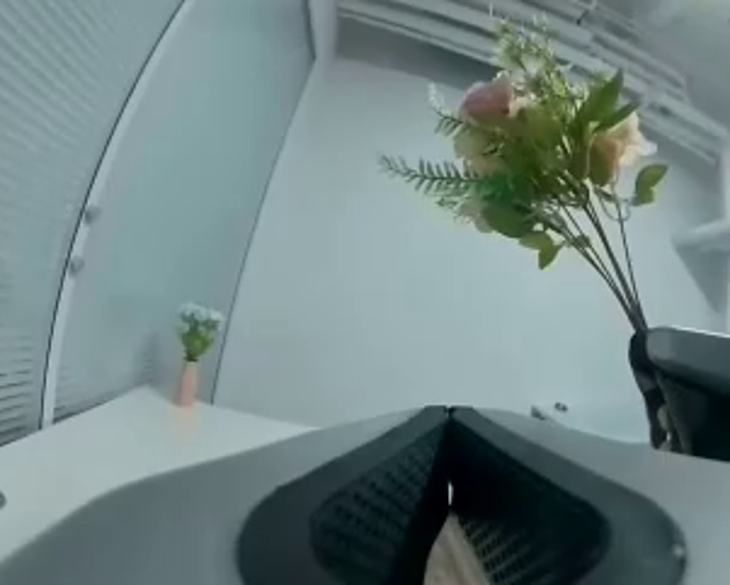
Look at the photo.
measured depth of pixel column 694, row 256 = 2.12 meters
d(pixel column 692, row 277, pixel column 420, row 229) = 2.18 meters
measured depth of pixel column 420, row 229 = 1.99 meters
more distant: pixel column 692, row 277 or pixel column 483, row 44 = Pixel column 692, row 277
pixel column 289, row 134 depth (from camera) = 1.95 meters
